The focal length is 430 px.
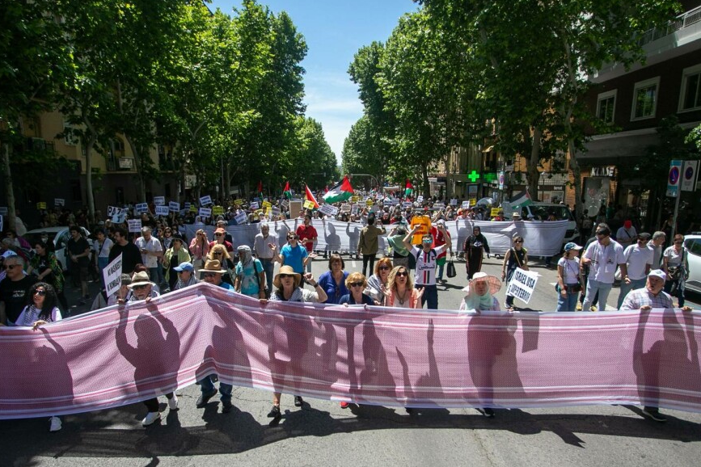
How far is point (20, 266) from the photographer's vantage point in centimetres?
511

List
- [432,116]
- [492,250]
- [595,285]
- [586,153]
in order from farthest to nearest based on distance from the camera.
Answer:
[432,116], [586,153], [492,250], [595,285]

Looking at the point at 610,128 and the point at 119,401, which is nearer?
the point at 119,401

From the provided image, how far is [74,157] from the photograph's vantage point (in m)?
24.6

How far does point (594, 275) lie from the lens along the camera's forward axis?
7506 millimetres

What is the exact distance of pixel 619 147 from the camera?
71.7ft

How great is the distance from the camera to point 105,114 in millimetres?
16756

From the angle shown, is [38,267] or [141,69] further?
[141,69]

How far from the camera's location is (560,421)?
4.55 m

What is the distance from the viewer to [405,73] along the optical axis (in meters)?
31.2

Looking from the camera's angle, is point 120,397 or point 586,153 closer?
point 120,397

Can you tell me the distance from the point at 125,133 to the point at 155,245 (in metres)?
12.6

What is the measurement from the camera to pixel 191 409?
15.7 feet

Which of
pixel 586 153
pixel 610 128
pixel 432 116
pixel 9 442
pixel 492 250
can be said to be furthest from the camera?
pixel 432 116

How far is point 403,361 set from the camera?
459 cm

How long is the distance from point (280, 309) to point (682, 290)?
289 inches

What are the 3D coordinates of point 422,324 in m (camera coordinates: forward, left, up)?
(4.57, -0.76, -0.96)

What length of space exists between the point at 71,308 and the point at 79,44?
9483 mm

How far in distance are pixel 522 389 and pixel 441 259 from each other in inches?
249

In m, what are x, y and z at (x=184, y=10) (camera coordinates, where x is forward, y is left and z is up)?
(18.95, 7.55, 10.14)

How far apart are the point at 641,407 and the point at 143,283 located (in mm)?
5529

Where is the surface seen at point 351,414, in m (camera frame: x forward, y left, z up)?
(4.67, 0.00, -1.96)

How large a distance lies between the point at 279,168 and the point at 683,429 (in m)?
44.0
